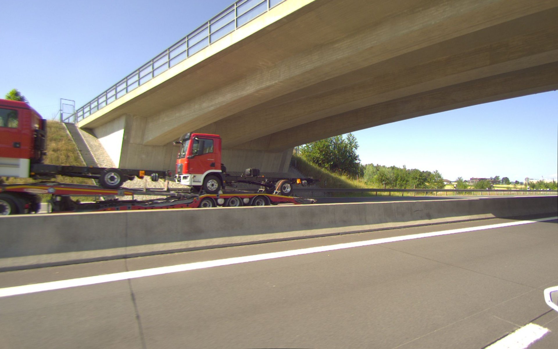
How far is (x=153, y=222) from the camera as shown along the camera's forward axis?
18.0 ft

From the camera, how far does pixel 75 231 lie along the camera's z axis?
191 inches

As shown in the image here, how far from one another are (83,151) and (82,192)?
139cm

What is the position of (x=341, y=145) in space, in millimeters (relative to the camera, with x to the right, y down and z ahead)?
(7836, -3907, 37393)

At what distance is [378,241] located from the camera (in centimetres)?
676

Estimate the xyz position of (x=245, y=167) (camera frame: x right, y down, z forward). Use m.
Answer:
(-1.71, -0.44, 13.62)

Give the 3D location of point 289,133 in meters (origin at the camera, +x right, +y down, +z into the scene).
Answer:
(0.77, -3.99, 27.24)

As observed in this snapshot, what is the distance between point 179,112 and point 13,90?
22.0 m

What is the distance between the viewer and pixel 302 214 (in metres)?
7.26

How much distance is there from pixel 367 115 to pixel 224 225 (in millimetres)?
18705

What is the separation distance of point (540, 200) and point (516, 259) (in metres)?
13.1

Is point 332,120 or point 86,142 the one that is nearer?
point 86,142

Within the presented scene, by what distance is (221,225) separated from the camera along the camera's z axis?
618cm

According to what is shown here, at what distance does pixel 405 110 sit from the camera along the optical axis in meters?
20.4

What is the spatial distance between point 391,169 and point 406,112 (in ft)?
201

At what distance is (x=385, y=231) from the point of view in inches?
311

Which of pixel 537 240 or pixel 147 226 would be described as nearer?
pixel 147 226

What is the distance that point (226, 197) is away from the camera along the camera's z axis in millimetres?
12926

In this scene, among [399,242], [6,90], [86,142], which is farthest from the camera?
[6,90]

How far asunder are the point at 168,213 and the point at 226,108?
13.0 m

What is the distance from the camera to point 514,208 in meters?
13.1

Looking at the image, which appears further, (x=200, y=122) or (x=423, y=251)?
(x=200, y=122)

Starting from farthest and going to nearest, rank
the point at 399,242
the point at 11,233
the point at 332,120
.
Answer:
1. the point at 332,120
2. the point at 399,242
3. the point at 11,233
